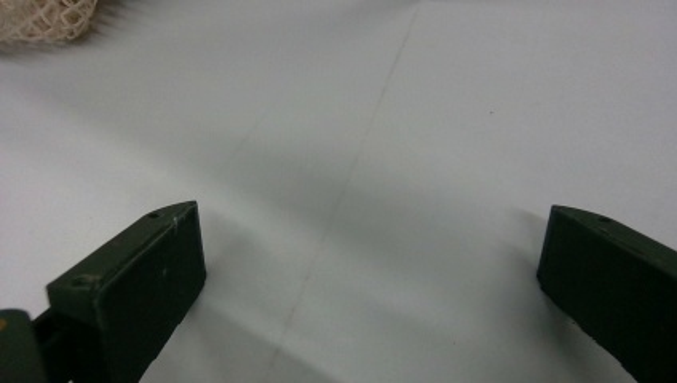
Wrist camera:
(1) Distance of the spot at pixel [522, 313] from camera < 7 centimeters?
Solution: no
